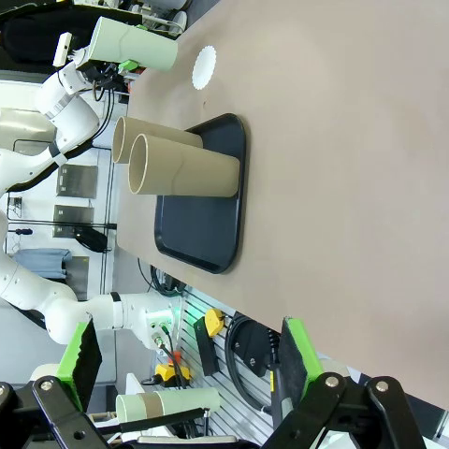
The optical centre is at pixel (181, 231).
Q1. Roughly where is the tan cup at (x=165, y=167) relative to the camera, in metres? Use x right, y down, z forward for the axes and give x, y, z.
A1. (-0.024, -0.086, 0.444)

